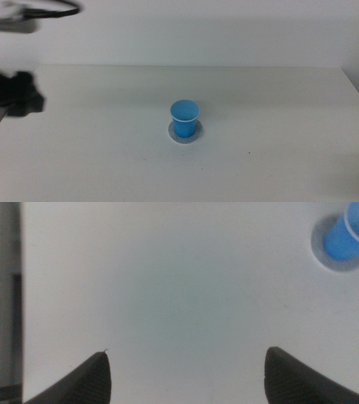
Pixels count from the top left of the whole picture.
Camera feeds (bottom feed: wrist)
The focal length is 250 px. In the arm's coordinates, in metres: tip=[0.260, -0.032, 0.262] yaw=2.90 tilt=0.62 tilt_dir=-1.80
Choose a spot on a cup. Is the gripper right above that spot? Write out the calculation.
Cup: at (342, 241)
Where the gripper would land: (188, 364)
Offset right in the image ~ 0.218 m
Offset up in the image ~ 0.156 m
Image right, in the arm's axes = (cos(yaw), sin(yaw)) = (cos(2.90), sin(2.90)) = (-0.971, 0.239)
Image up, in the arm's axes = (-sin(yaw), cos(yaw)) = (-0.239, -0.971)
Move = offset right * image right + offset up * image up = 0.218 * (-0.971, 0.239) + 0.156 * (-0.239, -0.971) = (-0.249, -0.099) m
New position = tip + move = (0.260, -0.032) + (-0.249, -0.099) = (0.011, -0.131) m
Distance to move = sqrt((-0.249)**2 + (-0.099)**2) = 0.268 m
Lined up (within 0.02 m)? 0.268 >= 0.02, so no
